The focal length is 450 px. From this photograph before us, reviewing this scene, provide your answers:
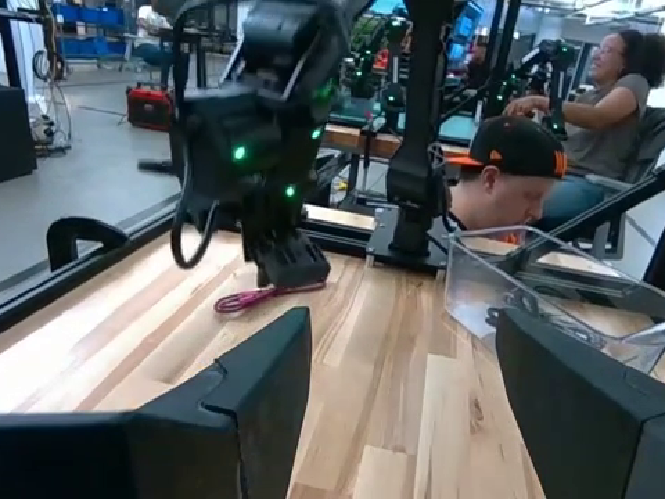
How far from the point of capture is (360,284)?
2.031 ft

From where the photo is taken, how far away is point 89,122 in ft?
16.014

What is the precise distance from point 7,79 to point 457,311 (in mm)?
4524

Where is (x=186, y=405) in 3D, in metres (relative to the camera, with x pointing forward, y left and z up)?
(0.063, 0.020, -0.021)

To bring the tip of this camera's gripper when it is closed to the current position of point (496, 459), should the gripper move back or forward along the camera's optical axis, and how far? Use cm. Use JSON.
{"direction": "forward", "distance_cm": 25.8}

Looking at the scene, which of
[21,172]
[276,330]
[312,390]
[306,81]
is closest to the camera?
[276,330]

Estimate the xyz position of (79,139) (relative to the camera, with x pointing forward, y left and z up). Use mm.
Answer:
(4333, 2301, 1009)

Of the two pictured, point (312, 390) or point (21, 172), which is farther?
point (21, 172)

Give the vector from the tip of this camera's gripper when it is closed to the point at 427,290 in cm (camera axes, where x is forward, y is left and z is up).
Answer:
(51.1, -11.3, -3.7)

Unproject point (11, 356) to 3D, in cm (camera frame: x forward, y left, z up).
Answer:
(43.8, 29.3, -9.9)

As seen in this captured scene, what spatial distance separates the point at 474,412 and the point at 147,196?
125.32 inches

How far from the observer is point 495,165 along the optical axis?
0.579 m

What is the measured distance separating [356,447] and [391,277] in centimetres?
30.7

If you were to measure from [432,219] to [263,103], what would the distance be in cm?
37.2

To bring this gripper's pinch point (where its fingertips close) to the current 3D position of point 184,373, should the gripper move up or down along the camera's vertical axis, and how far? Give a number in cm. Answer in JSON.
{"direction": "down", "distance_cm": 9.7}

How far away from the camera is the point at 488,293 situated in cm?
49.9

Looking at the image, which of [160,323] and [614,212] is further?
[614,212]

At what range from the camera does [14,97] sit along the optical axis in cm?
319.5

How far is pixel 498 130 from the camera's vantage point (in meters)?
0.570

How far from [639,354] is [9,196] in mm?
3500

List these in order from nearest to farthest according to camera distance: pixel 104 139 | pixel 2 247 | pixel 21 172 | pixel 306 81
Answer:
pixel 306 81 < pixel 2 247 < pixel 21 172 < pixel 104 139

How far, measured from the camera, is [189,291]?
0.565 meters

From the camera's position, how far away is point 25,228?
103.12 inches

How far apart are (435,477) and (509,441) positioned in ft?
0.279

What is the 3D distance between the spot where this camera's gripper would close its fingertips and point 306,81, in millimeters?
301

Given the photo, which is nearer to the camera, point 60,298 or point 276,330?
point 276,330

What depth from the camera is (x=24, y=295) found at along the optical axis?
507mm
